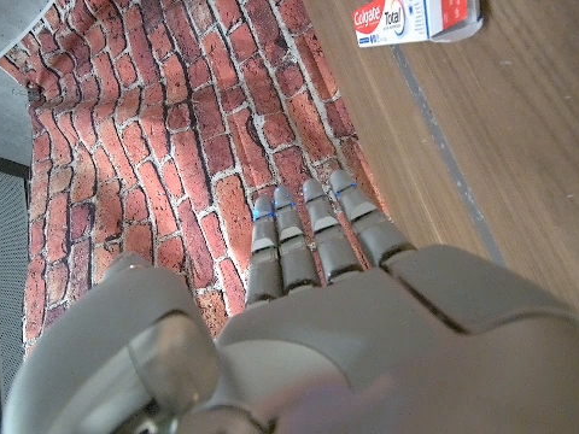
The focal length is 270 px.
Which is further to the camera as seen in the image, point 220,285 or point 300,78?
point 300,78

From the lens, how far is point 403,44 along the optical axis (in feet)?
0.969

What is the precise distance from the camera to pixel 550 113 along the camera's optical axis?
0.569 feet

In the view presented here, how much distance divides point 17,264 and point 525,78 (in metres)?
1.717

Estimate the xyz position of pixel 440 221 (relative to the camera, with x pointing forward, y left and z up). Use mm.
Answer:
(348, -179, -5)

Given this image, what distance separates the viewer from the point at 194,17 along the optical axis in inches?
28.43

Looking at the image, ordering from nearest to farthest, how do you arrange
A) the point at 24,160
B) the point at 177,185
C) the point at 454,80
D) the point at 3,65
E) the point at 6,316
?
the point at 454,80
the point at 177,185
the point at 3,65
the point at 6,316
the point at 24,160

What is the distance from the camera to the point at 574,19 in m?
0.147

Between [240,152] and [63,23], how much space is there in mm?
764

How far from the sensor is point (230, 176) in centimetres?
55.7

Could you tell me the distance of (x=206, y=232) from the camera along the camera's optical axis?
553 mm

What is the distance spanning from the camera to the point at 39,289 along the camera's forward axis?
559 millimetres

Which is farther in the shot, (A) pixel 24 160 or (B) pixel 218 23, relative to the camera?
(A) pixel 24 160

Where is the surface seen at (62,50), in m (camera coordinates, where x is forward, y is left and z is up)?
(0.788, 0.728, 0.491)

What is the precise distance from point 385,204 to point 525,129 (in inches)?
13.82

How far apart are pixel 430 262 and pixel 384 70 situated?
34.3 cm

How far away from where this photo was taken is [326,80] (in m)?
0.632
